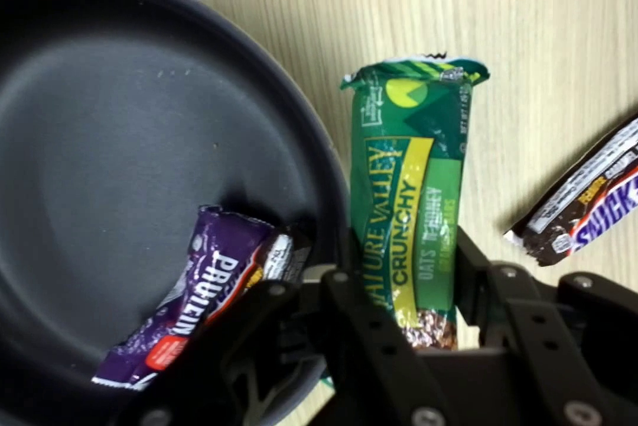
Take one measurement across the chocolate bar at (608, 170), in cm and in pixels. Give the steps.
Real size: about 4.2 cm
Endpoints: (590, 149), (636, 205)
Size in the image = sqrt((636 - 590)^2 + (205 - 149)^2) = 72 px
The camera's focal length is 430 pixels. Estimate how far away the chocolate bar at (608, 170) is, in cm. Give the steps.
Depth = focal length * real size / size in the image = 430 * 4.2 / 72 = 25.1 cm
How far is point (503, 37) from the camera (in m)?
0.248
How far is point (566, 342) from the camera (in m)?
0.087
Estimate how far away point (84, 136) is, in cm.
27.1
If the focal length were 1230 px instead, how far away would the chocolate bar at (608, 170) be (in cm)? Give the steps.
Depth = focal length * real size / size in the image = 1230 * 4.2 / 72 = 71.8 cm
